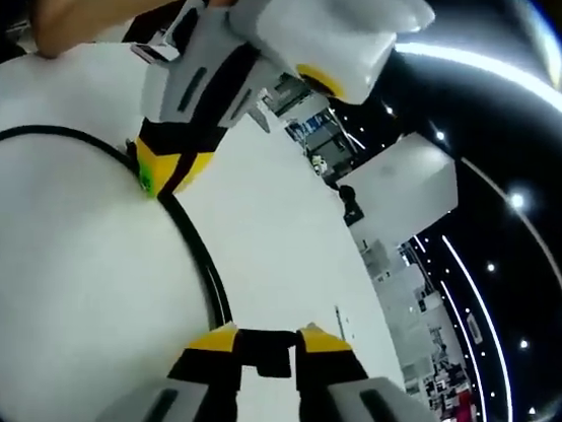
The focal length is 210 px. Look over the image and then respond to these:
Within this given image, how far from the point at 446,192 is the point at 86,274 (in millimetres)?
3635

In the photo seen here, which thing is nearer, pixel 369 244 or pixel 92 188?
pixel 92 188

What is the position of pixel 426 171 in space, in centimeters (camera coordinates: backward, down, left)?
(-253.8, -59.5, -210.7)

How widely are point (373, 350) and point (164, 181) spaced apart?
1.736ft

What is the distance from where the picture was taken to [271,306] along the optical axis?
0.630ft

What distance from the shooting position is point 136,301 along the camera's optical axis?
89mm

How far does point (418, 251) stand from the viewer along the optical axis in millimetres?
4481

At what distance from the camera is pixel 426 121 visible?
8.563 ft

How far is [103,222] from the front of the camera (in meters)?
0.10

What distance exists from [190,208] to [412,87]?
3630 mm

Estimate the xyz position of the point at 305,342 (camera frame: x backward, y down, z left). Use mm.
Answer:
(-84, 60, -12)

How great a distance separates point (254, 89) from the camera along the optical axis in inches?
5.19

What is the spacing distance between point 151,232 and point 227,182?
0.15 m

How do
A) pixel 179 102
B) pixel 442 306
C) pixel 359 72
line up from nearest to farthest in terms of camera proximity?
pixel 359 72
pixel 179 102
pixel 442 306

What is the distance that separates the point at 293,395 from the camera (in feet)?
0.44

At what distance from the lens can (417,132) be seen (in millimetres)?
2993

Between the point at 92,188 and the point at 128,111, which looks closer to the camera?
the point at 92,188

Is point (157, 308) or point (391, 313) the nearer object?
point (157, 308)

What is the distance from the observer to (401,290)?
0.93m

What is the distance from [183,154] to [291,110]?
6135 mm

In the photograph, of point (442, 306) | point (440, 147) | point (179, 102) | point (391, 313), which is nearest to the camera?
point (179, 102)

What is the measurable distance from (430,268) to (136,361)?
5816mm

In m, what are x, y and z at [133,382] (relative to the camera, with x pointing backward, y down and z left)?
(-0.057, 0.081, 0.069)
